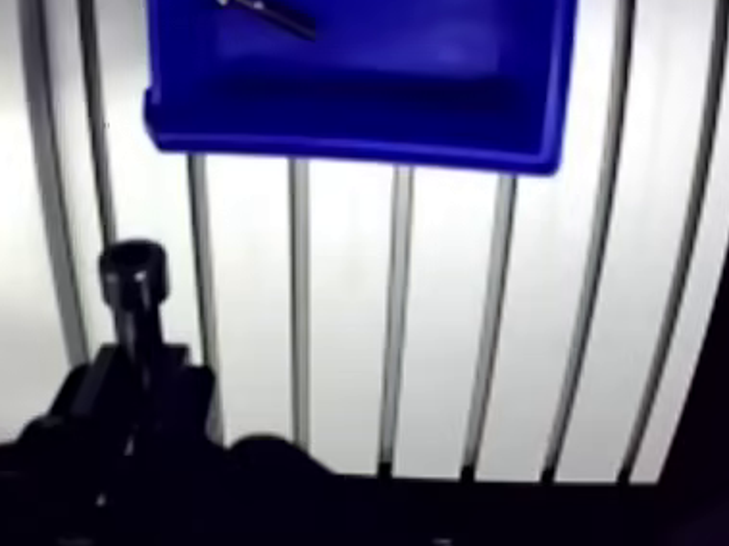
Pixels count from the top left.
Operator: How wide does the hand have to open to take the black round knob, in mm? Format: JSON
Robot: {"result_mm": 14}
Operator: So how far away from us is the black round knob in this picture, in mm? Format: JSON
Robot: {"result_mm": 159}
